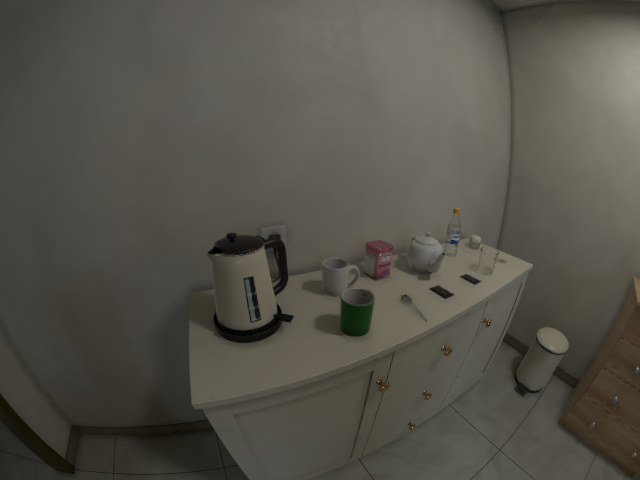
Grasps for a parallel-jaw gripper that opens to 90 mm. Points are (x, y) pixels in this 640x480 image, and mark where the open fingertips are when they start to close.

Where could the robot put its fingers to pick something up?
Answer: [[338, 305], [375, 308]]

